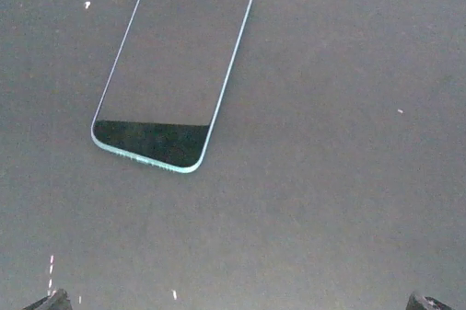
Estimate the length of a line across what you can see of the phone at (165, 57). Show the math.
Real span ≈ 7.2 cm
Edges: (121, 44), (227, 77)
Span in pixels = √((227 - 121)² + (77 - 44)²) = 111 px
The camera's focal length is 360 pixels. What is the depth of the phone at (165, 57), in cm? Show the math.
Distance from the camera = focal length × real span / span in pixels = 360 × 7.2 / 111 = 23.4 cm
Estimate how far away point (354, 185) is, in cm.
24.9
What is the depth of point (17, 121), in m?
0.22
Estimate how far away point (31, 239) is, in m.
0.21
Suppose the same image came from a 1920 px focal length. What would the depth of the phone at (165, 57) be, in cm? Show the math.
Distance from the camera = focal length × real span / span in pixels = 1920 × 7.2 / 111 = 124.5 cm
